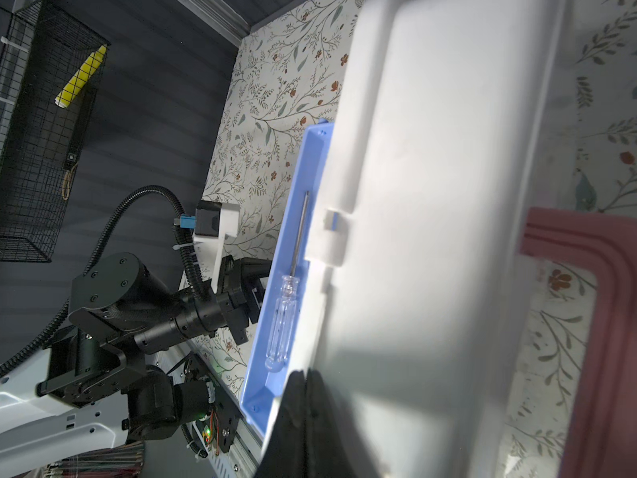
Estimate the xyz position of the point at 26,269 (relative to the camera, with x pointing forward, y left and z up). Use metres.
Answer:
(0.516, 0.594, -0.058)

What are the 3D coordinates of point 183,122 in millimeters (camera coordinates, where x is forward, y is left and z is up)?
(666, 346, 280)

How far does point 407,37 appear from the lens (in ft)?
0.290

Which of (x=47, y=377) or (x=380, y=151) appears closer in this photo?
(x=380, y=151)

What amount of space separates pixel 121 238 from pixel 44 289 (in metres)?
0.169

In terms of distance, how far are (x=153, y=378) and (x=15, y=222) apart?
0.385 metres

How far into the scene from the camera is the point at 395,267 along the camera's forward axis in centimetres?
8.7

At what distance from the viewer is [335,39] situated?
1.453 feet

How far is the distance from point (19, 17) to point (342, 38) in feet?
1.800

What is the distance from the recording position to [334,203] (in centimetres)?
9.2

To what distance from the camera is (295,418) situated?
0.070 m

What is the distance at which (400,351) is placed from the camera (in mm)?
88

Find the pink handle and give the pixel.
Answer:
[633, 331]

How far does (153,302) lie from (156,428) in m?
0.269

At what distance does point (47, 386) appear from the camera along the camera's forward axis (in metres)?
0.260

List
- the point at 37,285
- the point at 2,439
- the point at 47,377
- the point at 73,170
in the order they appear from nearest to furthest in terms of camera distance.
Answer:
the point at 47,377 < the point at 2,439 < the point at 73,170 < the point at 37,285

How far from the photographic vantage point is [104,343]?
0.264 meters

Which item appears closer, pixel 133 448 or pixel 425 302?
pixel 425 302
